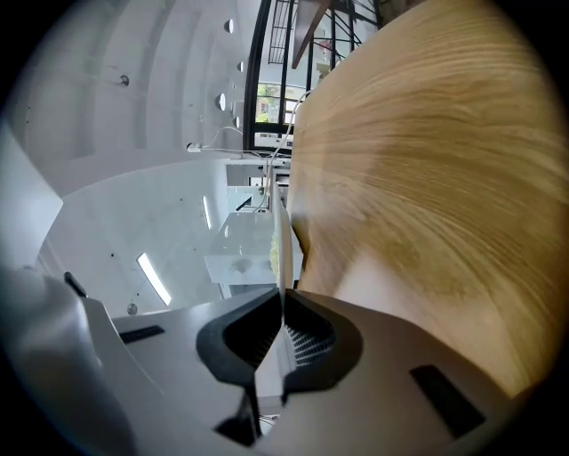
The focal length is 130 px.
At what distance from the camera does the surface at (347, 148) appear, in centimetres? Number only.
17.4
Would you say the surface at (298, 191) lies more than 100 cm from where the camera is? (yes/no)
No
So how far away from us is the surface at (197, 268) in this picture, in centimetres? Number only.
497.4
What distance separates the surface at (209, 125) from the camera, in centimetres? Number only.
447.4
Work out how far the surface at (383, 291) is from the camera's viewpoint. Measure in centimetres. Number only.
11.5
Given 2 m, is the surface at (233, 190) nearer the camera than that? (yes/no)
No
